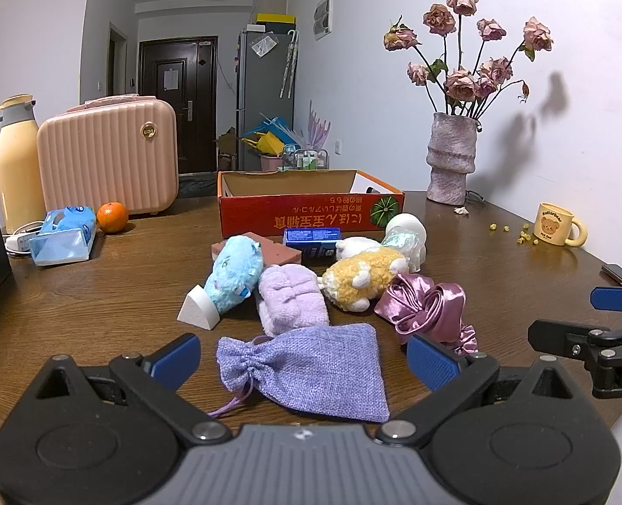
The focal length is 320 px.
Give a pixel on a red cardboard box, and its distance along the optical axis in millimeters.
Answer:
(307, 218), 541 millimeters

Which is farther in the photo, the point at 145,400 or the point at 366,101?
the point at 366,101

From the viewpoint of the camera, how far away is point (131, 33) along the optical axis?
3.201 m

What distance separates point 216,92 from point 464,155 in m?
4.507

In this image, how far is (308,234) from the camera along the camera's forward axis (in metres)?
0.427

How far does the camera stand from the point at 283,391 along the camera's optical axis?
222 mm

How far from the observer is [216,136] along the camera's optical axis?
4.567m

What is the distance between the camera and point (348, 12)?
5.441 feet

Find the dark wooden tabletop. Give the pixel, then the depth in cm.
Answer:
(502,270), 46.5 cm

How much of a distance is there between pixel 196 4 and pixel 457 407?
5.077 meters

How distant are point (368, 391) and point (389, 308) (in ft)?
0.399

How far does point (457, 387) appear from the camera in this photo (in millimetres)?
75

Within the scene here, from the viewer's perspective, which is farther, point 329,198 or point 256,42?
point 256,42

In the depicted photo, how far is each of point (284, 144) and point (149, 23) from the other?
10.834ft

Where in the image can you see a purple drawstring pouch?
[311, 370]

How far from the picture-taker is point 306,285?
0.306 m

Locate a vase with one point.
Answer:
[452,164]

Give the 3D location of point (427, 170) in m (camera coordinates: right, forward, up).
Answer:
(0.471, 1.228, 0.333)

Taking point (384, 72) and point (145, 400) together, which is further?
point (384, 72)

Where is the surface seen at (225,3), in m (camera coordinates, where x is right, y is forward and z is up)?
(-1.188, 3.474, 3.521)

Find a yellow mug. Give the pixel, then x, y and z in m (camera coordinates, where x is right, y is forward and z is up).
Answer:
(557, 225), at (0.556, 0.578, 0.063)

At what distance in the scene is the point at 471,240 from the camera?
1.908ft
